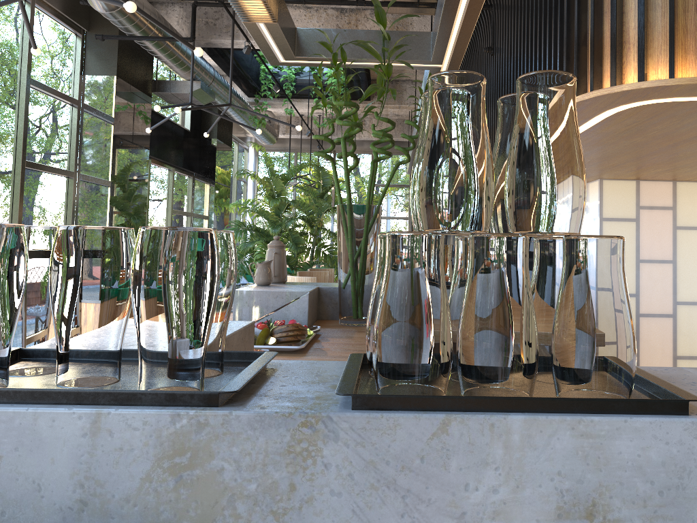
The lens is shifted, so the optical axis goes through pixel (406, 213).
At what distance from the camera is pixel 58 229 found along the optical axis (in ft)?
2.56

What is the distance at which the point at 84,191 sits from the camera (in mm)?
6832

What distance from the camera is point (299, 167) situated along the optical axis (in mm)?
11962

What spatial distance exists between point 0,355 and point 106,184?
6.77 meters

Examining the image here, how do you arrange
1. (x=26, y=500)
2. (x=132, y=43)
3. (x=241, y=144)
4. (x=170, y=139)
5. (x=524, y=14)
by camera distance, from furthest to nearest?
(x=241, y=144) → (x=170, y=139) → (x=132, y=43) → (x=524, y=14) → (x=26, y=500)

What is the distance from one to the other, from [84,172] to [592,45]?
6175 millimetres

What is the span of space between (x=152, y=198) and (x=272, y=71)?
309cm

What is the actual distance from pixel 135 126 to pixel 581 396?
304 inches

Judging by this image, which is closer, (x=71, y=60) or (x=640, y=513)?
(x=640, y=513)

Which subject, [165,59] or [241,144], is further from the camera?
[241,144]

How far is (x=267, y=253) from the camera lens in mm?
2972

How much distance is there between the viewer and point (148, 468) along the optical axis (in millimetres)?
678

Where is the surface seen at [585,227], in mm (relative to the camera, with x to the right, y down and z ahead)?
(1670, 137, 5639)

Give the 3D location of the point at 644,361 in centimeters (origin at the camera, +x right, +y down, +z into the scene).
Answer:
(205, 127, 519)

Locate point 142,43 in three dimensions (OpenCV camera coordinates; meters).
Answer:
(-2.82, -1.81, 6.46)

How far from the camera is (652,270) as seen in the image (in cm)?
524

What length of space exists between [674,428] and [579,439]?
111 millimetres

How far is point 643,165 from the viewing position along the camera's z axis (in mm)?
4391

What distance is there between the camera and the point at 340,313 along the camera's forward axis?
2.59m

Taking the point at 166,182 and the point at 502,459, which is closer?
the point at 502,459

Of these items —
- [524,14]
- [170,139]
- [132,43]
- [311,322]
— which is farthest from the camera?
[170,139]

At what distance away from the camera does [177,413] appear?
0.68 m

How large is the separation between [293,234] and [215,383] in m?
10.6
